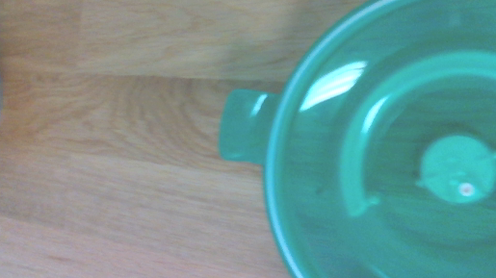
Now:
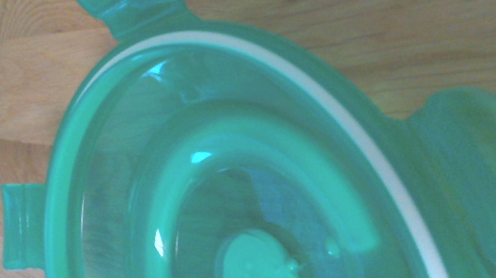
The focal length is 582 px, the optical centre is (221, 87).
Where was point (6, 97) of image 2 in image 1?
[162, 39]
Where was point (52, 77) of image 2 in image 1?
[228, 22]
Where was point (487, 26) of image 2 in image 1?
out of view
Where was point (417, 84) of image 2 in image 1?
out of view
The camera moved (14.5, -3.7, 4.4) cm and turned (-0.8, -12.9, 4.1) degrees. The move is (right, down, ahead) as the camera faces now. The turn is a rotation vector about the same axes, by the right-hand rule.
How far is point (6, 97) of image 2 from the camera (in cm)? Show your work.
Match in image 1: (162, 39)
Lens distortion: small
Corrected for the turn = (162, 39) rotated by (0.8, 12.9, -4.1) degrees = (290, 30)
Parallax in x = 290 − 6 = 284 px
Pixels from centre = 290 − 221 = 69 px
Depth = (focal length × move right − pixels from centre × move ahead) ÷ parallax = (582 × 14.5 − 69 × 4.4) ÷ 284 = (8439 − 303.6) ÷ 284 = 8135.4 ÷ 284 = 28.6 cm
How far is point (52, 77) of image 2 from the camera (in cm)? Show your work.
Match in image 1: (228, 22)
Lens distortion: small
Corrected for the turn = (228, 22) rotated by (0.8, 12.9, -4.1) degrees = (357, 7)
Parallax in x = 357 − 52 = 305 px
Pixels from centre = 357 − 221 = 136 px
Depth = (focal length × move right − pixels from centre × move ahead) ÷ parallax = (582 × 14.5 − 136 × 4.4) ÷ 305 = (8439 − 598.4) ÷ 305 = 7840.6 ÷ 305 = 25.7 cm
